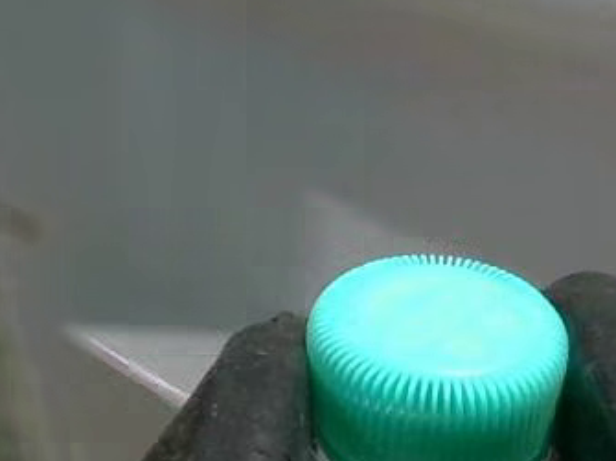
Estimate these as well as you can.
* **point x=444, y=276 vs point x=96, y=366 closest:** point x=444, y=276
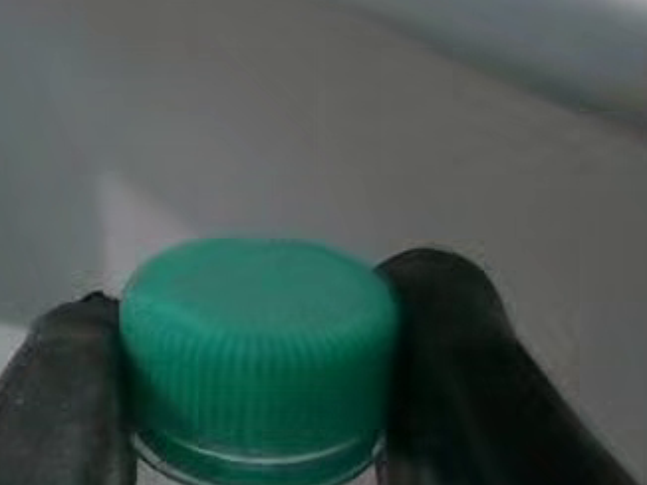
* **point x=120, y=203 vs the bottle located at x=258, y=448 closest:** the bottle located at x=258, y=448
